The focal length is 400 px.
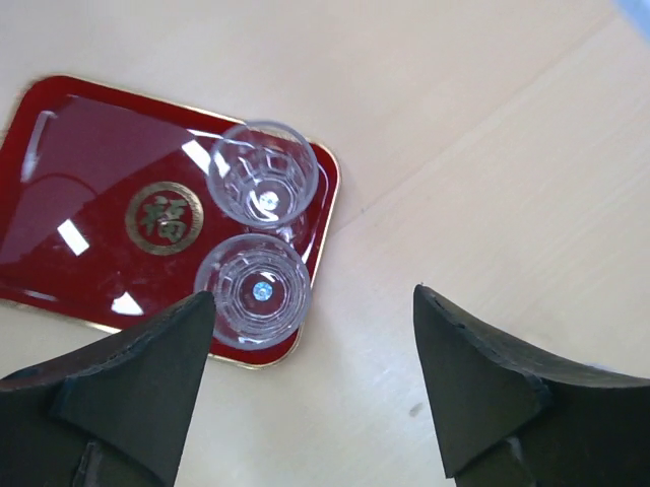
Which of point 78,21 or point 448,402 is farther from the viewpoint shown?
point 78,21

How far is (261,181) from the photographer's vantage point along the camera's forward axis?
28.7 centimetres

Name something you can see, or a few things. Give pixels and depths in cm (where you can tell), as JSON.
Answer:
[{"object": "tray", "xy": [71, 133], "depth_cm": 29.4}, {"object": "glasses", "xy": [255, 289]}]

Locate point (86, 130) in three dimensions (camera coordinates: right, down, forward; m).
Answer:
(-0.179, -0.086, 0.296)

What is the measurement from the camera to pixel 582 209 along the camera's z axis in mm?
320

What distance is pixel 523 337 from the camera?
0.987 ft

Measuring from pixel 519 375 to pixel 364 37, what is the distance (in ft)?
1.067

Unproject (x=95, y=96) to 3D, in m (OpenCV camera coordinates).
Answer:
(-0.173, -0.112, 0.297)

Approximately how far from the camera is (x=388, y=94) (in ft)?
1.058

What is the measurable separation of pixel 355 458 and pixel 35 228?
0.916ft

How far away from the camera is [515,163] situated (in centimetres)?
32.2

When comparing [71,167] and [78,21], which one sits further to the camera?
[78,21]

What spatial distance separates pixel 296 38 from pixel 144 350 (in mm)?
302

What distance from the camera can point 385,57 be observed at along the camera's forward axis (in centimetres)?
32.8

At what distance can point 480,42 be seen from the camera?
337 millimetres

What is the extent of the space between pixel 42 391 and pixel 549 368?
3.38 inches

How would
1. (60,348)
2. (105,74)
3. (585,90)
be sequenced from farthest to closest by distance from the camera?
(585,90), (105,74), (60,348)

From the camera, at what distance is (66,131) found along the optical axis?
0.965ft
